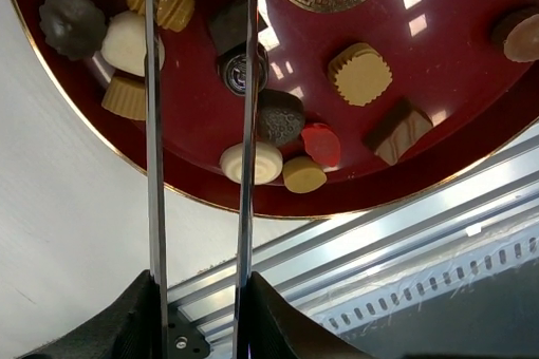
(1) If the left half of the photo were blacked out, could you still see the part of the red plate @ [451, 68]?
Solution: Yes.
(2) Which side of the photo is the red plate @ [451, 68] not on, right or left?
Solution: Left.
